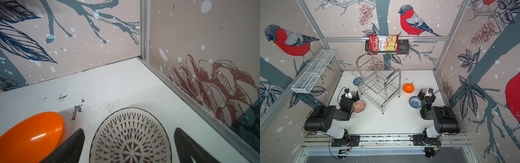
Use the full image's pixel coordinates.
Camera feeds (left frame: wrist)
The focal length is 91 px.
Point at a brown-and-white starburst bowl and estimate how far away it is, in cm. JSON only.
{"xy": [130, 139], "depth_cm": 17.6}
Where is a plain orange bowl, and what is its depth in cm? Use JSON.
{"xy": [31, 135], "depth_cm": 17.6}
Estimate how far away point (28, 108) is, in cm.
27.7
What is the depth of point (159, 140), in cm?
14.8
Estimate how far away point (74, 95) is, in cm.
30.7
